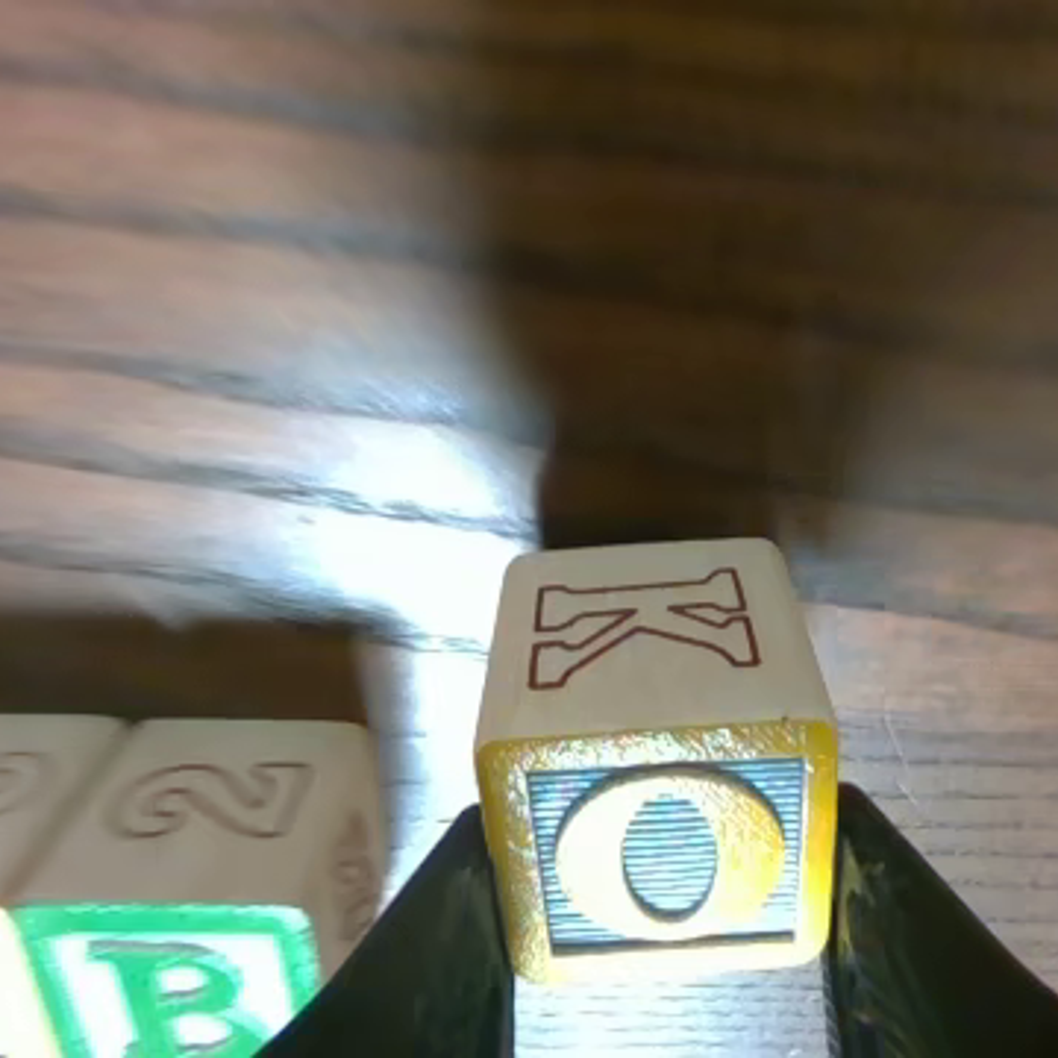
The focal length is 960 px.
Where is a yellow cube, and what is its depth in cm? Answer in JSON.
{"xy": [659, 736], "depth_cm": 8.1}
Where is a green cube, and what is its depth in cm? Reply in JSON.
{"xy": [168, 980], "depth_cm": 10.0}
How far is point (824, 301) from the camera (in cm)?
10.0
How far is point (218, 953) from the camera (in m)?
0.099
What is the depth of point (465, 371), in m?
0.103
